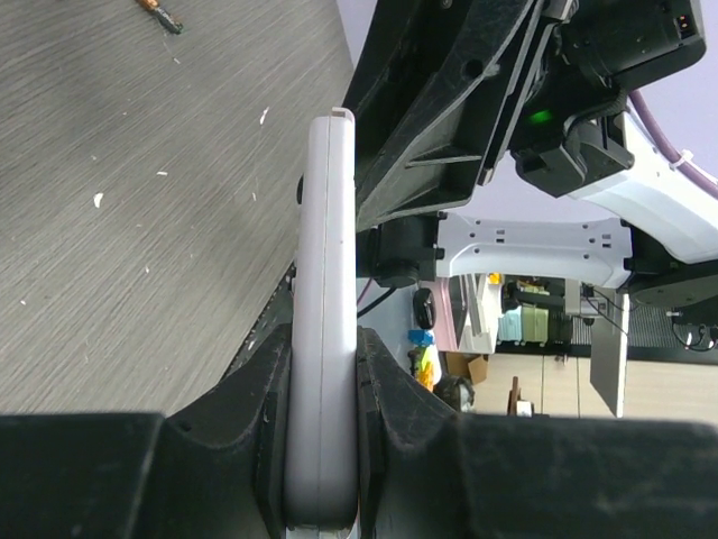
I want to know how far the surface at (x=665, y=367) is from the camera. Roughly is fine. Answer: 4233 mm
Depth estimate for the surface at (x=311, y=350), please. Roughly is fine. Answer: 116 mm
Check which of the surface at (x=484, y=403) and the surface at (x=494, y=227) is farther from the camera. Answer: the surface at (x=484, y=403)
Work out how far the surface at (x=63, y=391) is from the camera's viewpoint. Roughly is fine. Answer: 286 mm
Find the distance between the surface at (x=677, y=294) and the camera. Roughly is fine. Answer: 496 mm
